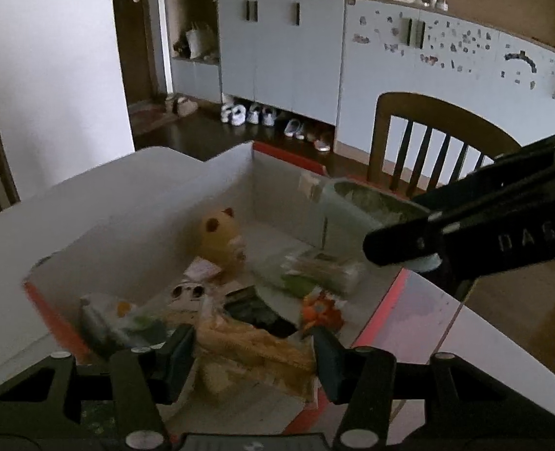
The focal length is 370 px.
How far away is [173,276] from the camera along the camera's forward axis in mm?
368

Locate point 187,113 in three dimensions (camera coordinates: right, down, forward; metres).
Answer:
(-0.711, -0.906, 2.788)

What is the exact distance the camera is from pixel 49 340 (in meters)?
0.30

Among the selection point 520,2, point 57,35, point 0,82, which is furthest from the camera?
point 520,2

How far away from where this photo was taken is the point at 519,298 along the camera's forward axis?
4.570ft

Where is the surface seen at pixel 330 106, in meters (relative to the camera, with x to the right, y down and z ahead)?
(0.323, -0.716, 2.117)

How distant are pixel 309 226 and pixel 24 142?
110.4 cm

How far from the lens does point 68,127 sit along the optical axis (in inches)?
43.96

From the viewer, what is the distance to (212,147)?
2329mm

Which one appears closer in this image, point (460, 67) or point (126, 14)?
point (460, 67)

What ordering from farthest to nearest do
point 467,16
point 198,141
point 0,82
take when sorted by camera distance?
point 198,141, point 467,16, point 0,82

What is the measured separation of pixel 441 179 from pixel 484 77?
0.60 meters

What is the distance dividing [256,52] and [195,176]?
2196mm

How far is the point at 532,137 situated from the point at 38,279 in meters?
1.90

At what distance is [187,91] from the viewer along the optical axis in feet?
9.53

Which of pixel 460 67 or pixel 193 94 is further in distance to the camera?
pixel 193 94

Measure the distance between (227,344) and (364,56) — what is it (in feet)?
6.53

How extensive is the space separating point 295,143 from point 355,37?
83.7 cm

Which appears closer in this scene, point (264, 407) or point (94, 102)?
point (264, 407)

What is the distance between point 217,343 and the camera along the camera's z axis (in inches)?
5.57

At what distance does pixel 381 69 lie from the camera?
1.78 m

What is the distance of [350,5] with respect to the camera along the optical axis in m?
1.69

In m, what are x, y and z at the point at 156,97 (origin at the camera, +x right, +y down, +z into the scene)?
(-1.071, -1.165, 3.029)
